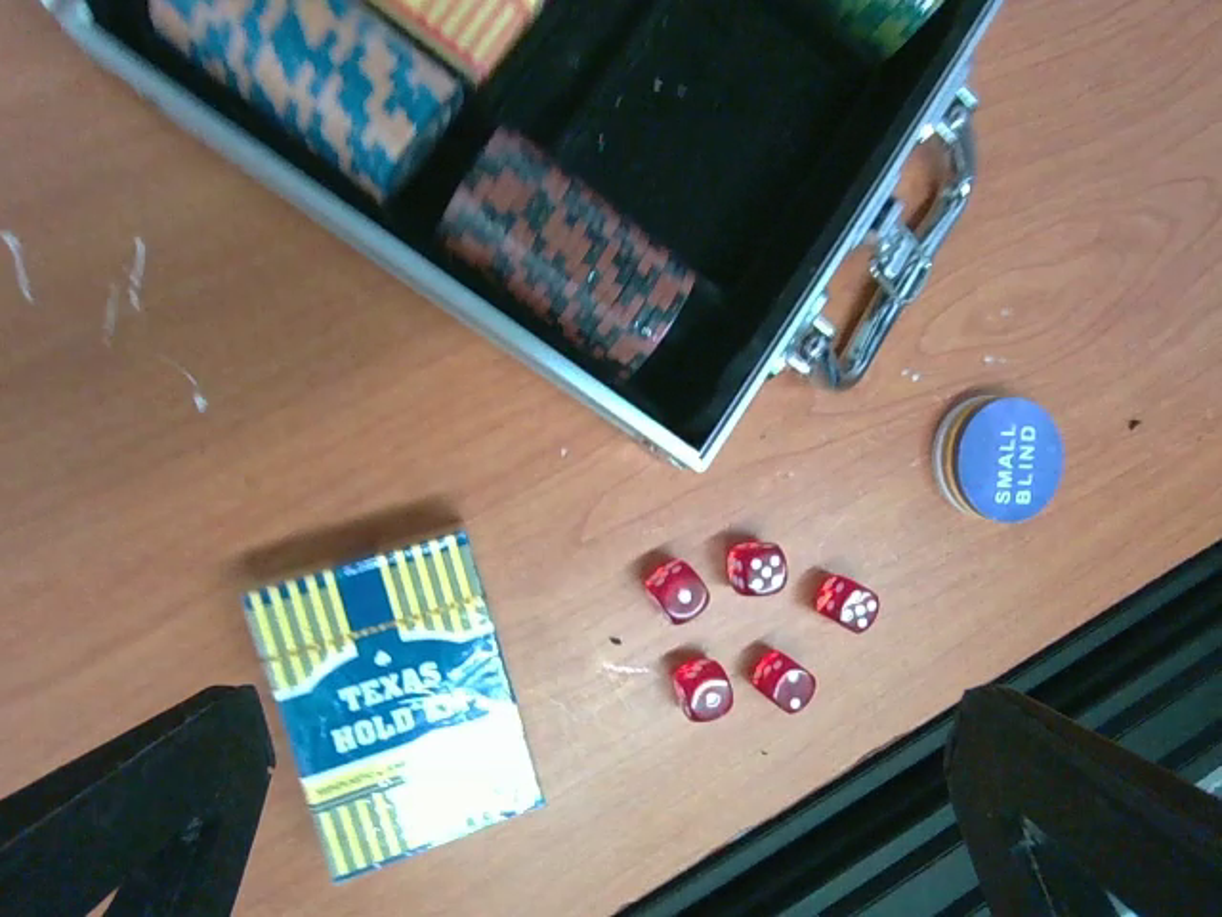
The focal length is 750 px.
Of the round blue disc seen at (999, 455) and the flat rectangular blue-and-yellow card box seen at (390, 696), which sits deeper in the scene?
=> The round blue disc
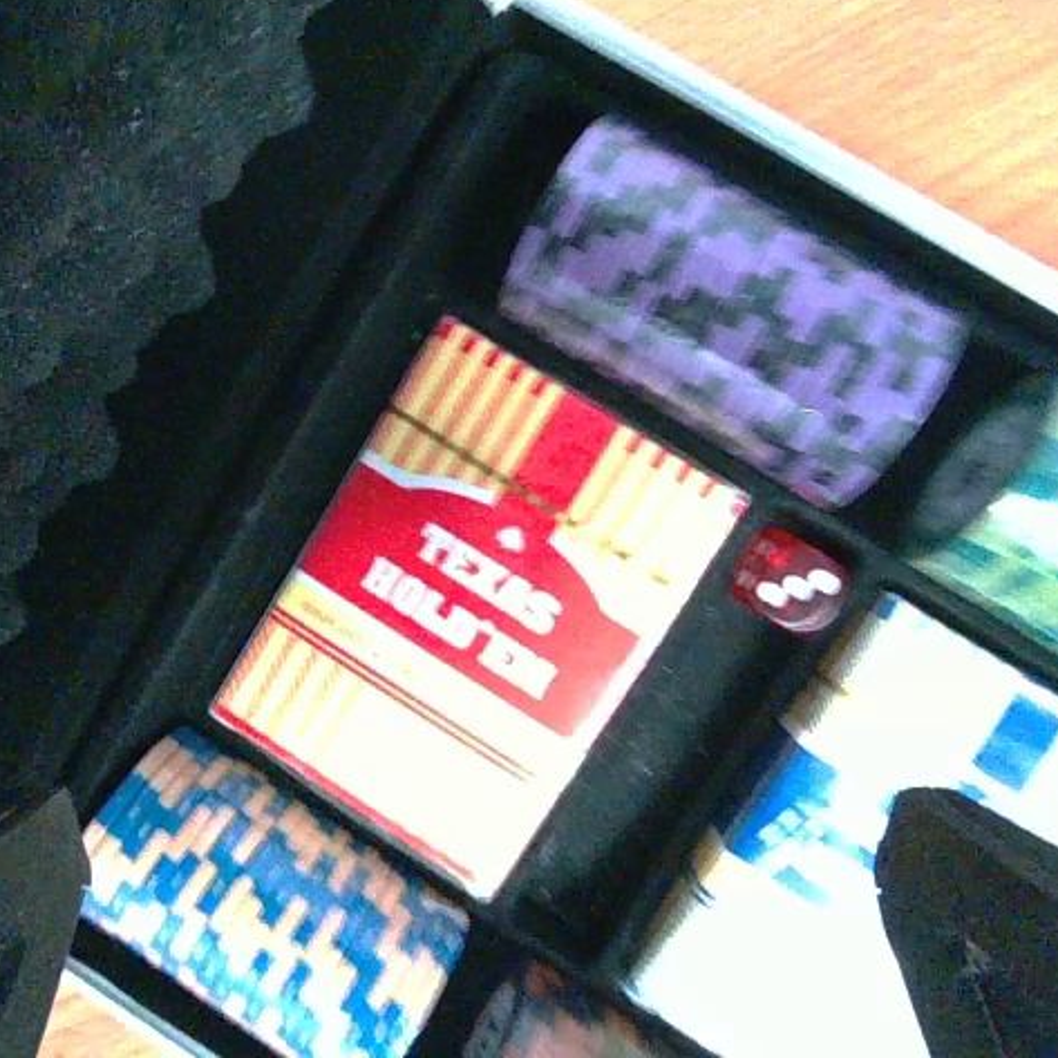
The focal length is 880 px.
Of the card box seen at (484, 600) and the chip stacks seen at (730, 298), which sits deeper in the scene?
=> The card box
